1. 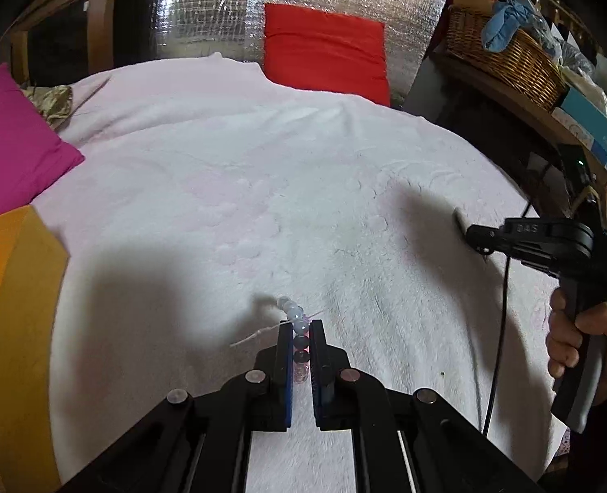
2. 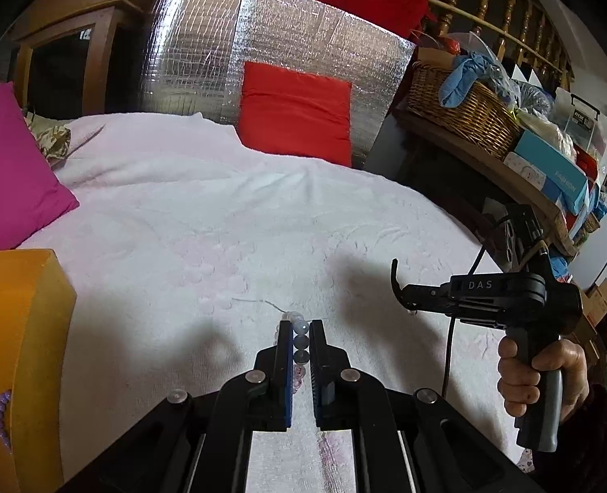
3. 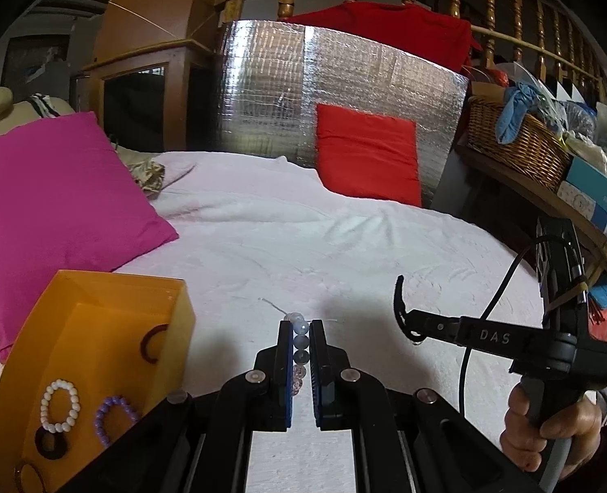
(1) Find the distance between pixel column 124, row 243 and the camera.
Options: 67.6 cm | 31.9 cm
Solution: 31.9 cm
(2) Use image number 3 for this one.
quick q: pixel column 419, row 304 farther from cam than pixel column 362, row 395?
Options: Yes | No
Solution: Yes
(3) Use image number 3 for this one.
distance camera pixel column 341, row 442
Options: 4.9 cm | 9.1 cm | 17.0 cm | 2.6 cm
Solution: 17.0 cm
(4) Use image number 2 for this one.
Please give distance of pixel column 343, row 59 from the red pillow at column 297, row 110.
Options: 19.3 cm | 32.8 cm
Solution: 32.8 cm
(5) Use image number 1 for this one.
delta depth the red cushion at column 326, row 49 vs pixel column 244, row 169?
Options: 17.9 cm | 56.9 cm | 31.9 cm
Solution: 31.9 cm
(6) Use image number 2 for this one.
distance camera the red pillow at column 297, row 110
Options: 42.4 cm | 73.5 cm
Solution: 73.5 cm
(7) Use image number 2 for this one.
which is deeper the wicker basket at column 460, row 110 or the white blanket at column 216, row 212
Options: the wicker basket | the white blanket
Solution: the wicker basket
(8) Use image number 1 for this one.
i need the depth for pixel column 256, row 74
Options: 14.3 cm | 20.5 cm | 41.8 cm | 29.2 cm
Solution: 41.8 cm
